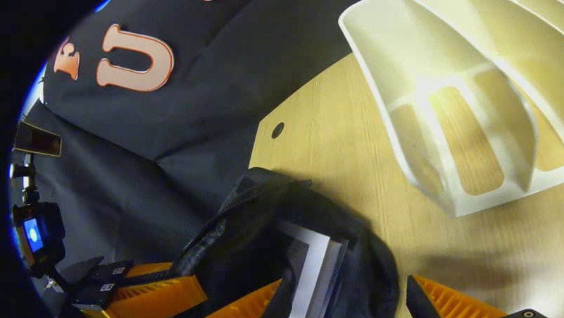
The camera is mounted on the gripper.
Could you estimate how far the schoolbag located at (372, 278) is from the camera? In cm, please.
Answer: About 19.0cm.
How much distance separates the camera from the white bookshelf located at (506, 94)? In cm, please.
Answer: About 15.6cm.
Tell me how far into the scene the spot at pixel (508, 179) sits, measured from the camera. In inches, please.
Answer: About 5.1in.
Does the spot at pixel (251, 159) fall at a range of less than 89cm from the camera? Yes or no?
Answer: Yes.
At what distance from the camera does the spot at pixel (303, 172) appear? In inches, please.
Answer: About 16.8in.
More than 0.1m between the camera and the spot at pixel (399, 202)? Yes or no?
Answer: Yes.
